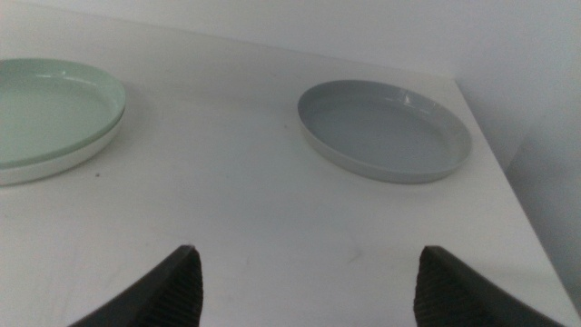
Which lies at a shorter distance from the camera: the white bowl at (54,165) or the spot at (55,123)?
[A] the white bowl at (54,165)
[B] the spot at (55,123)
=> A
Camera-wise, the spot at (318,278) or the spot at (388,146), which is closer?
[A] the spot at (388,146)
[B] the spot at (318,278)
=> B
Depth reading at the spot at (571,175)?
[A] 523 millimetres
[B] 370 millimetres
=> A
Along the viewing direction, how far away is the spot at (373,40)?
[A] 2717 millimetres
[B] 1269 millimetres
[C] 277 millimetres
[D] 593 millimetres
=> D
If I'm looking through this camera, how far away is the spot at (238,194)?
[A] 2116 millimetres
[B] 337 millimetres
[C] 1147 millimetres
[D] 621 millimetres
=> B
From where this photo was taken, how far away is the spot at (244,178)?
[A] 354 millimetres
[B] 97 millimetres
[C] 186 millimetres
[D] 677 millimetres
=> A
